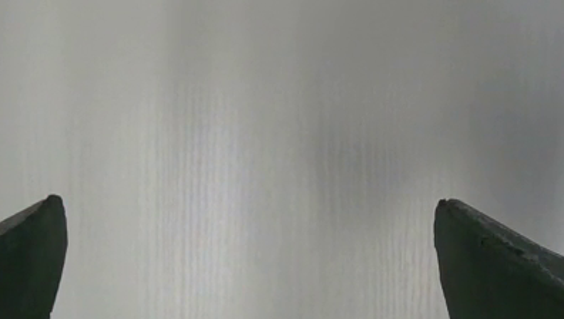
- Find the distance between the spot at column 540, row 258 and the camera.
[A] 106 mm
[B] 72 mm
[C] 156 mm
- A
- please estimate depth for the spot at column 422, row 229
[A] 383 mm
[B] 1120 mm
[C] 224 mm
[D] 655 mm
- C
- Guess how far the spot at column 197, row 268 is from the lens.
[A] 543 mm
[B] 184 mm
[C] 378 mm
[D] 264 mm
- D
